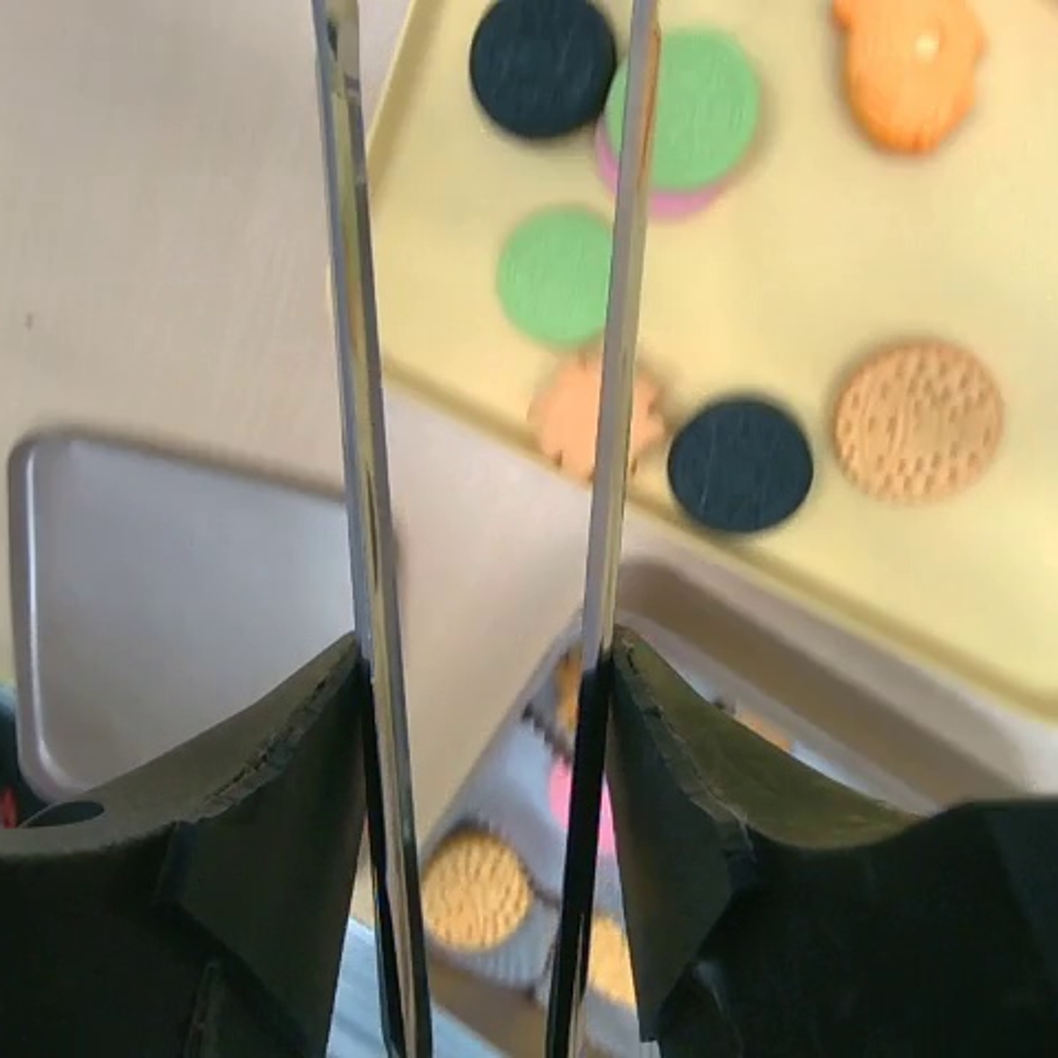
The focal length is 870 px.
Input: How much jaw opening does the black cookie at (739, 461) require?
Output: 4.5cm
Input: Estimate how far from the lens the tan round cookie at (920, 413) is.
Output: 26.1cm
